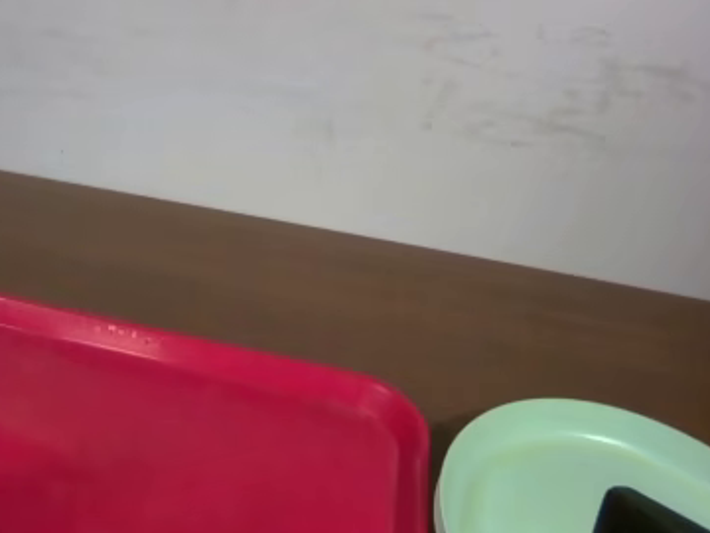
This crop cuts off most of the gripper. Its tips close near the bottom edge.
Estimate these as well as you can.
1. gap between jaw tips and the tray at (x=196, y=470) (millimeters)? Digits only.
249
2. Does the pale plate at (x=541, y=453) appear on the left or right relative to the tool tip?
right
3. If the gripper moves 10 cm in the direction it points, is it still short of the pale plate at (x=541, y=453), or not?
yes
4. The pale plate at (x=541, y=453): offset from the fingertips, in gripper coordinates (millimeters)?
right: 142, then down: 163, then forward: 213
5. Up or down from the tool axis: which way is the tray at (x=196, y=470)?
down
